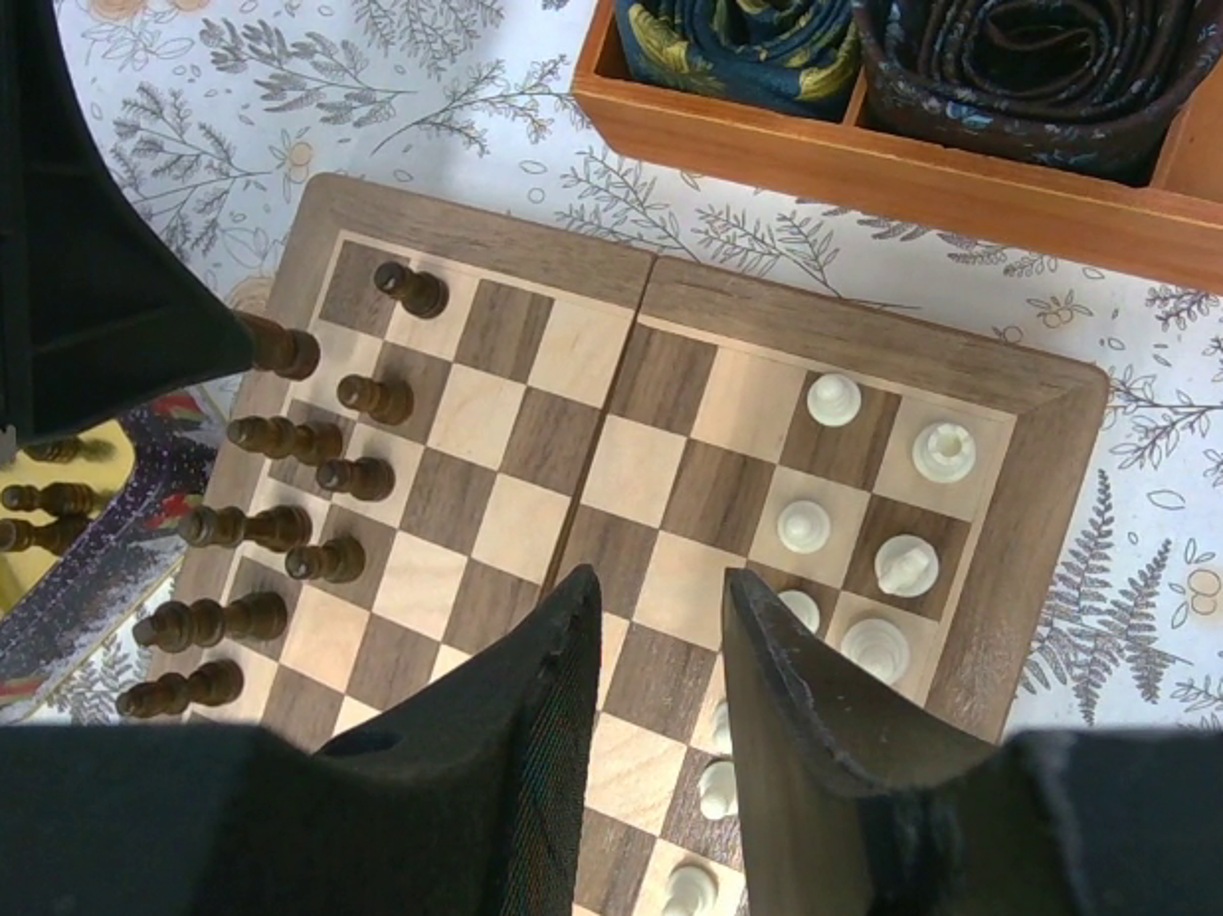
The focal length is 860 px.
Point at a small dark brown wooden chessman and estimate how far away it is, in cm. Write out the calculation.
Pixel: (404, 285)
Edges: (374, 278), (445, 303)
Size in pixels = √((445 − 374)² + (303 − 278)²) = 75 px
True size ≈ 2.6 cm
Distance = focal length × true size / size in pixels = 860 × 2.6 / 75 = 29.8 cm
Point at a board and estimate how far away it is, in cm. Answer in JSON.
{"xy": [608, 444], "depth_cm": 27.9}
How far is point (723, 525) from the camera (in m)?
0.267
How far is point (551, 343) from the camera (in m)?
0.286
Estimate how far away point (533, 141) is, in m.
0.322
